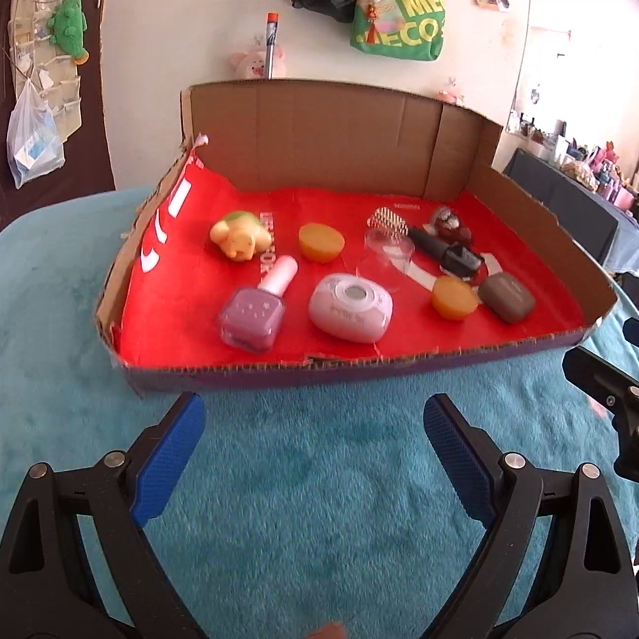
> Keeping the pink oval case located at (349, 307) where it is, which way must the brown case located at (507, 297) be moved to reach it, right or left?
Left.
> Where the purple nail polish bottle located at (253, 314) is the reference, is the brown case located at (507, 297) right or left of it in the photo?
Right.
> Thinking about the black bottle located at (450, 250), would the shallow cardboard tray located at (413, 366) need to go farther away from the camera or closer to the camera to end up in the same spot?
Farther.
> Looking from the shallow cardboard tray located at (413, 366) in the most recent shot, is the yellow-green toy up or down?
Up.
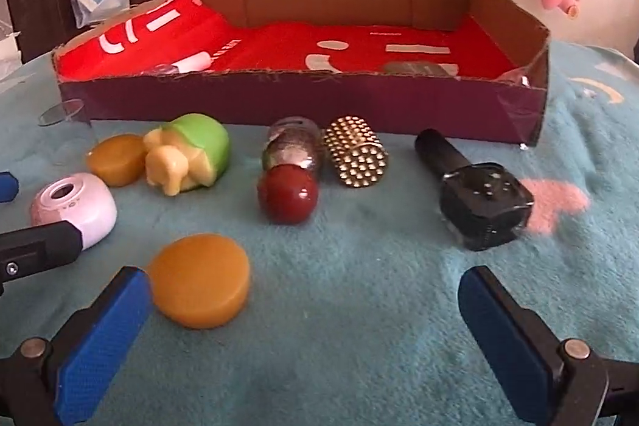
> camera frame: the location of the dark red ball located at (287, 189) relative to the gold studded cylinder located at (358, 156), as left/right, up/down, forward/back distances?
Left: 32 mm, then down: 14 mm, then back: 18 mm.
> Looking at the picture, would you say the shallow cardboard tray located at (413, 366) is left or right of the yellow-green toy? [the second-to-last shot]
Right.
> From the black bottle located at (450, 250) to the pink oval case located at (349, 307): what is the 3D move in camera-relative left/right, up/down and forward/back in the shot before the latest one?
Left: 101 mm, then down: 52 mm, then back: 69 mm.
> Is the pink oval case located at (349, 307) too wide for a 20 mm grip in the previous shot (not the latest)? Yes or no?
Yes.
